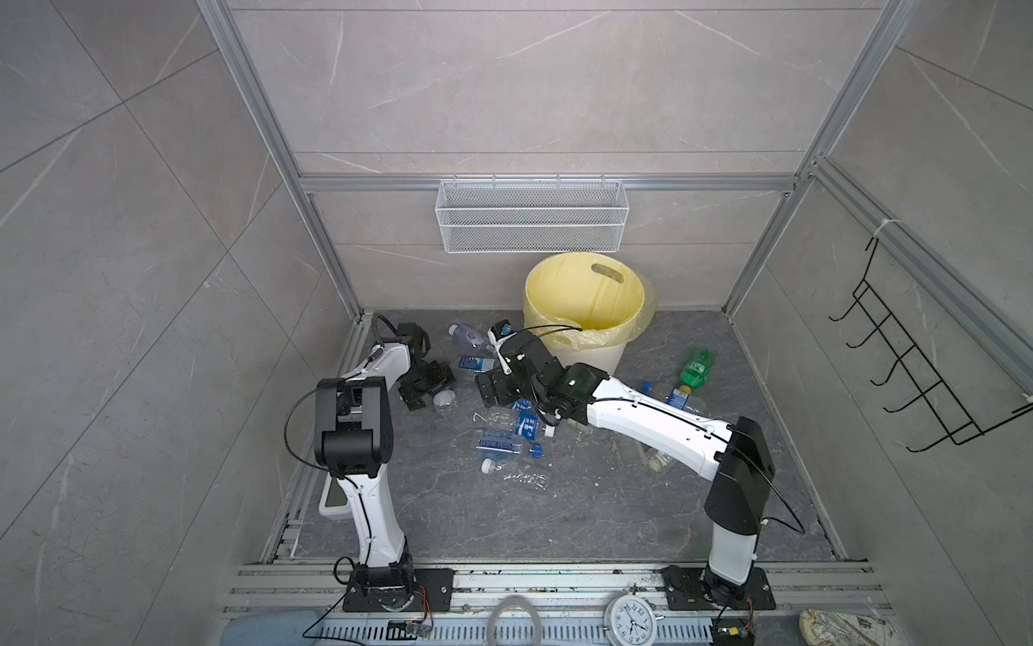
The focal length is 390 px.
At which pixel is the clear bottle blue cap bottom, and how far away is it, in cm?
(493, 440), 88.5 cm
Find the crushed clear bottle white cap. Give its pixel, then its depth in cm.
(489, 467), 88.0 cm
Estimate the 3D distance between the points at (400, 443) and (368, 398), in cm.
43.7
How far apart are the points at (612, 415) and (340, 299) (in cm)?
97.1
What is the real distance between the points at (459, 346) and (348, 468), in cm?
59.5
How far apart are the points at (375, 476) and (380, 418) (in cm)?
9.1
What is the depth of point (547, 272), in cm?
95.3
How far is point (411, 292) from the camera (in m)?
1.21
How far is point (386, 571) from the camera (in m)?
0.64
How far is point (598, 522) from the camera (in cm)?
83.1
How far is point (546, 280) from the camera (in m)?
0.95
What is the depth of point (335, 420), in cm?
54.8
